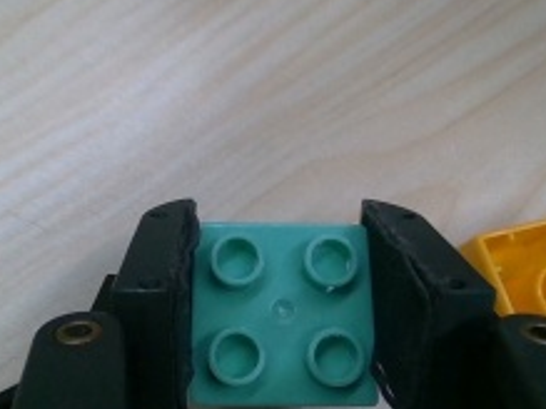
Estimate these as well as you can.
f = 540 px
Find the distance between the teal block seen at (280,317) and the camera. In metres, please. 0.089 m
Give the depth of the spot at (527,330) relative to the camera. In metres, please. 0.072 m
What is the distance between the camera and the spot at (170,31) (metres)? 0.147 m
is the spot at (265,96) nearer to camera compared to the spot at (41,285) Nope
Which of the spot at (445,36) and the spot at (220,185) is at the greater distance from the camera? The spot at (445,36)
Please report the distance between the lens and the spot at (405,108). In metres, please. 0.151 m
